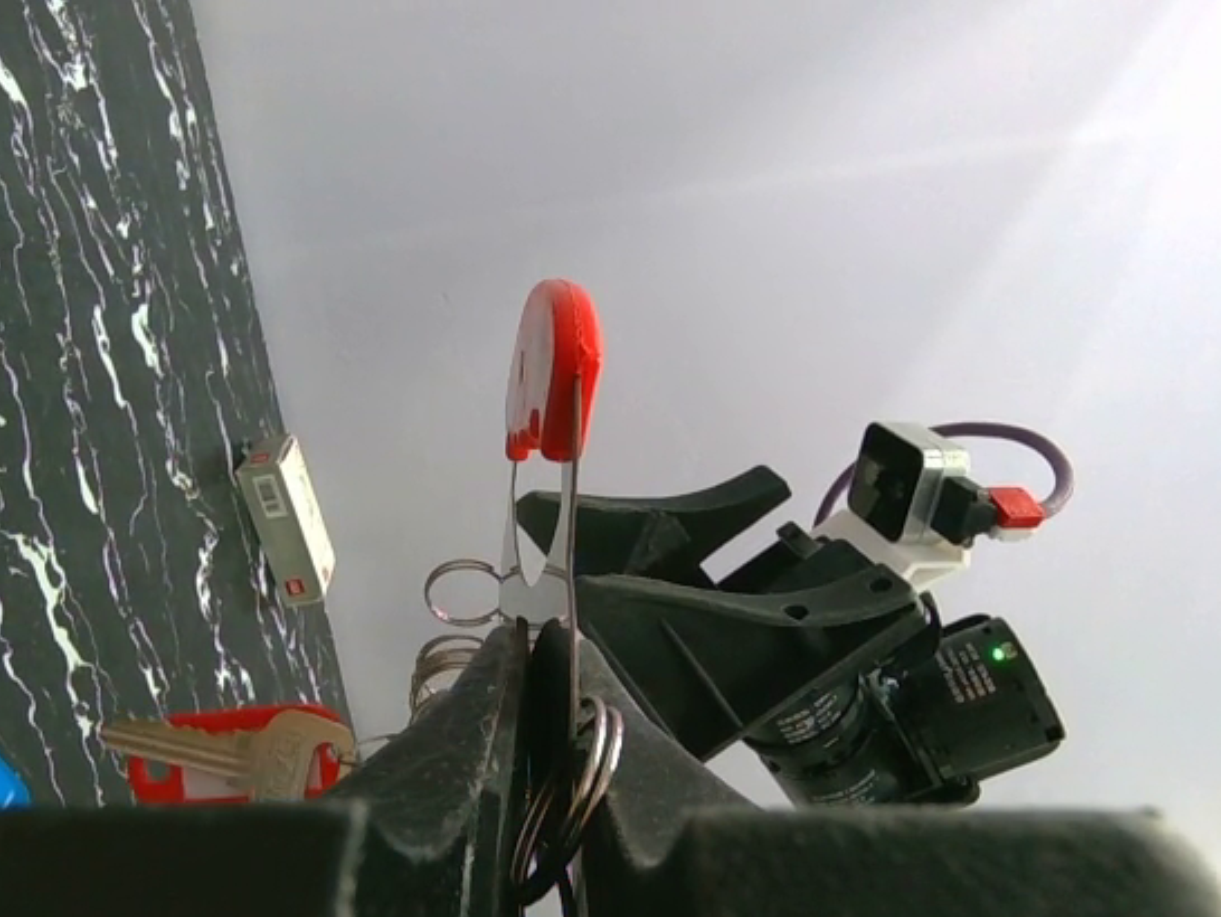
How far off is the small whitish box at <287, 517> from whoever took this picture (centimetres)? 62.3 centimetres.
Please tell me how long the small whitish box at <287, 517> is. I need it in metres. 0.125 metres.
